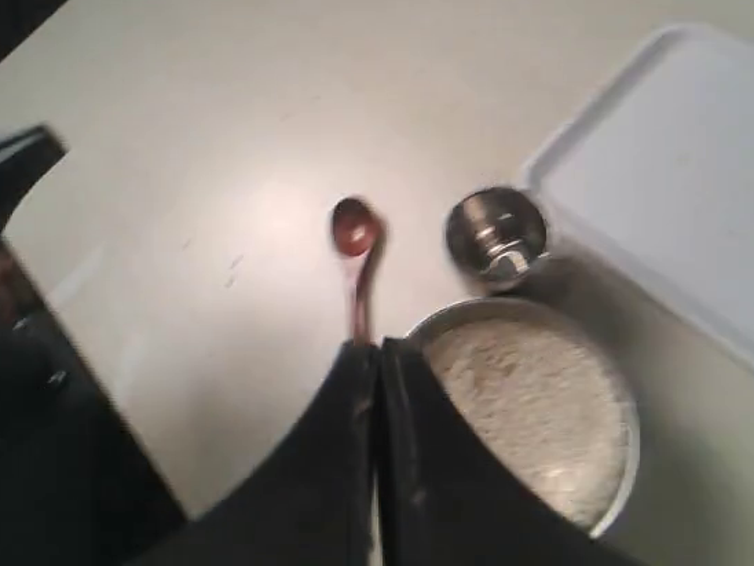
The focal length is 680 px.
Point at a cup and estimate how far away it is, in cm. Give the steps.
Pixel: (497, 234)
Opposite edges: (461, 271), (531, 201)
Size in the image = √((531 - 461)² + (271 - 201)²) = 99 px
Real size ≈ 6.0 cm
Distance from the camera = focal length · real size / size in the image = 680 · 6.0 / 99 = 41.2 cm
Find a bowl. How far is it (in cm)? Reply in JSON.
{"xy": [531, 305], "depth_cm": 37.7}
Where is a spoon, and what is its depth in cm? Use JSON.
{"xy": [355, 234], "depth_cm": 52.1}
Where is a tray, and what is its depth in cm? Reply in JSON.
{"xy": [717, 181], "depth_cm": 45.4}
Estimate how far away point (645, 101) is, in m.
0.505
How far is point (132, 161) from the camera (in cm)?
68.2
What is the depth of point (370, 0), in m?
0.670
